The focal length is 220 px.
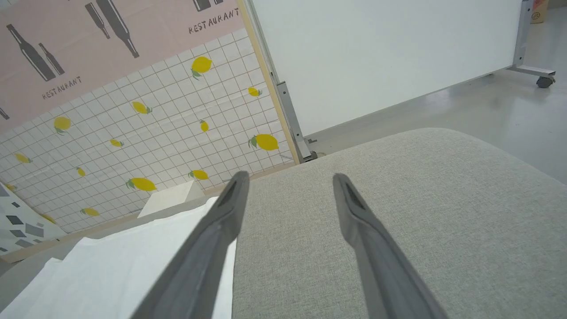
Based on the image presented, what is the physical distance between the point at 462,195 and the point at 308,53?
2.732ft

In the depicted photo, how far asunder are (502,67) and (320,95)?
906mm

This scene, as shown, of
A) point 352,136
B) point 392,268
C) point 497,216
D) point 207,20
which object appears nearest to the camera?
point 392,268

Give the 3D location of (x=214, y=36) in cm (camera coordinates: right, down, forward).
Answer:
(-22.7, -40.4, 71.0)

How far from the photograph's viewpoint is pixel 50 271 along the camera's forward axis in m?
0.387

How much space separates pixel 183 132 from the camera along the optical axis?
87.1 cm

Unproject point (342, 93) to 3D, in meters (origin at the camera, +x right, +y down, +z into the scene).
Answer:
(0.275, -0.310, 1.024)

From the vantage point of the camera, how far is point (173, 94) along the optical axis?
79.2 centimetres

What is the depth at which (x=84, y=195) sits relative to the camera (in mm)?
985

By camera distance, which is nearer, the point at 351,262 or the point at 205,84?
the point at 351,262

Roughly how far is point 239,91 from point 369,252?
2.660 feet

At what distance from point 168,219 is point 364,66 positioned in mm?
964

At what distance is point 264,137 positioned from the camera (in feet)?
2.976

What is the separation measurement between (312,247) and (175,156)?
836 millimetres

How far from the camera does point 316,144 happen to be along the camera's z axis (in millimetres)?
1155

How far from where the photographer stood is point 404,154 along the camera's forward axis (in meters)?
0.354

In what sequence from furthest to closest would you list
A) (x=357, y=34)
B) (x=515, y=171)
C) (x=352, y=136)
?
1. (x=352, y=136)
2. (x=357, y=34)
3. (x=515, y=171)

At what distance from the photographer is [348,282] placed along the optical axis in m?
0.217

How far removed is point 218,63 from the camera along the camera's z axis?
751 millimetres

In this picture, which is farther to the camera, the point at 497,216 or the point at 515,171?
the point at 515,171

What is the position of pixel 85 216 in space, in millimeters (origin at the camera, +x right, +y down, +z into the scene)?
(-990, 285, 1054)

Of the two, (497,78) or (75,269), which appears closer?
(75,269)

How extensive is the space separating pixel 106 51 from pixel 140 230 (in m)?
0.656
